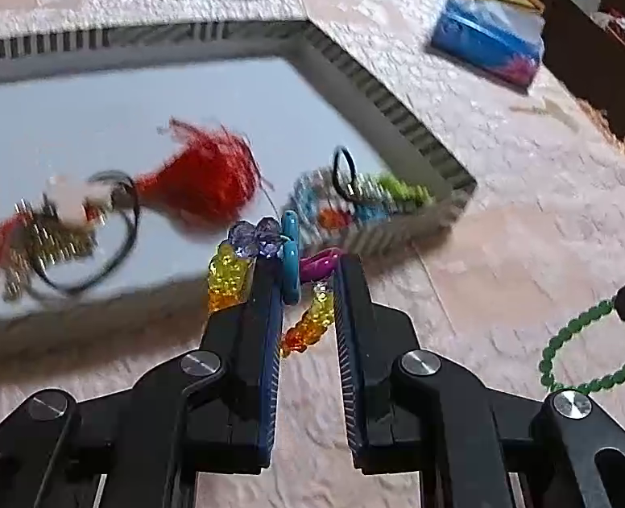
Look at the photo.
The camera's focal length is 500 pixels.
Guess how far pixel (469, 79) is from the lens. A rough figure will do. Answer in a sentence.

In this image, the depth of pixel (469, 79) is roughly 50 centimeters.

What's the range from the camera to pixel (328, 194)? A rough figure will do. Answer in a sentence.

The camera is separated from pixel (328, 194) by 30 centimeters.

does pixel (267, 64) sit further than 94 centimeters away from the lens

No

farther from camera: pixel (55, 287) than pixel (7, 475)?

Yes

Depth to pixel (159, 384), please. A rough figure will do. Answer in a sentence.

Along the camera's viewing axis, pixel (159, 384) is 8 centimeters out.

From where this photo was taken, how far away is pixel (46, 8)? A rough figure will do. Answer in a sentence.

The depth at pixel (46, 8) is 38 centimeters.

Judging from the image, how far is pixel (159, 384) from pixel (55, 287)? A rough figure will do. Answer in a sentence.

Measured in 3D, the distance from pixel (159, 384) to pixel (55, 287) is 17 centimeters.

